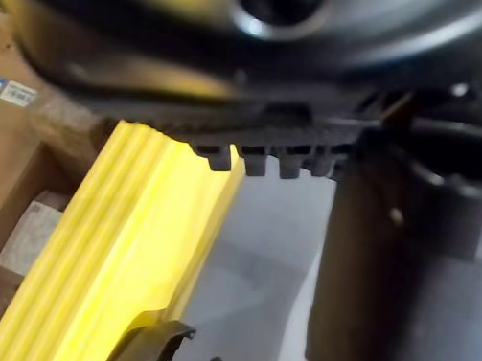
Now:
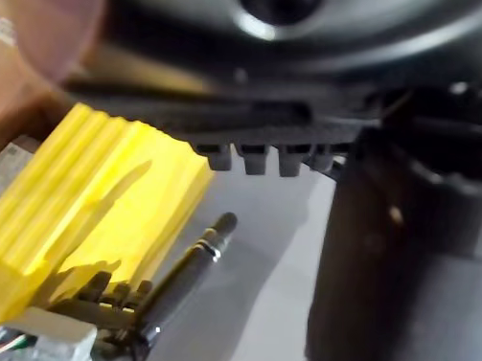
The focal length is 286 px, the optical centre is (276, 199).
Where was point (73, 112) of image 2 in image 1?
[85, 182]
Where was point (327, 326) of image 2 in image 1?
on the gripper
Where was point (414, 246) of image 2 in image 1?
on the gripper
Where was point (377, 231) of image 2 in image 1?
on the gripper
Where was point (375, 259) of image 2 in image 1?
on the gripper
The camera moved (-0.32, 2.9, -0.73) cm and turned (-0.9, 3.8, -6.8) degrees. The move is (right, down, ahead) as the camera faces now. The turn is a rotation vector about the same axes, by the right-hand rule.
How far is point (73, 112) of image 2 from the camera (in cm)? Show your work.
Same point in image 1: (85, 182)
Lens distortion: small
Corrected for the turn = (85, 182) rotated by (0.9, -3.8, 6.8) degrees = (60, 152)
Disparity in y = 152 - 112 = 40 px
Pixels from centre = 152 - 199 = -47 px
Depth = (focal length * move down - pixels from centre * move ahead) / disparity = (286 * 2.9 - (-47) * (-0.73)) / 40 = (829.4 - 34.31) / 40 = 795.09 / 40 = 19.9 cm
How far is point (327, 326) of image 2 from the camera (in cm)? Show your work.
Same point in image 1: it moves with the camera, so can't triangulate
Depth ≈ 6.3 cm
